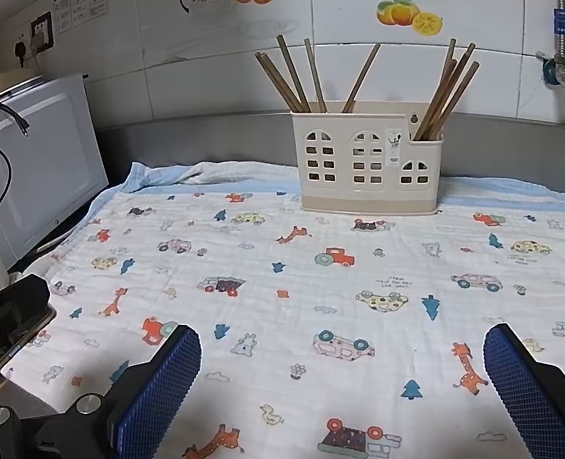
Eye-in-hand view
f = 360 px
Prompt: camera-to-point at 484,24 minus camera-to-point at 377,300? Roughly is fine.
Response: 7 cm.

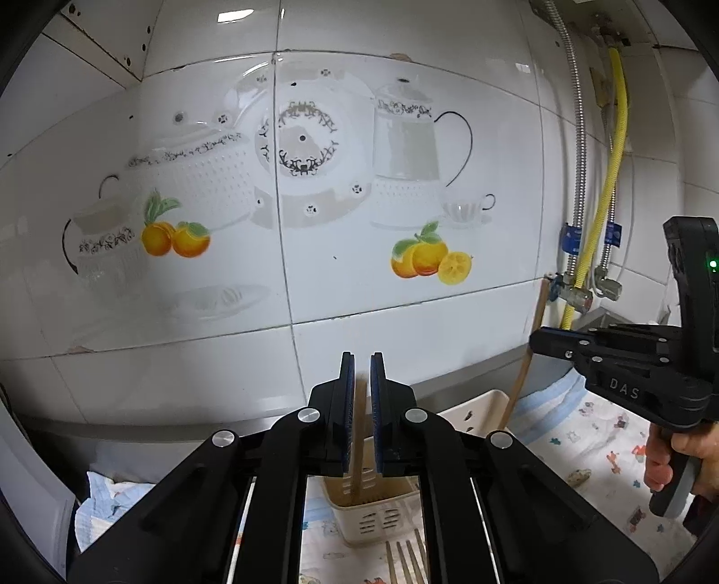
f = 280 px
Prompt: camera-to-point at 518,311 minus camera-to-point at 317,317? Roughly is fine.
Response: 10 cm.

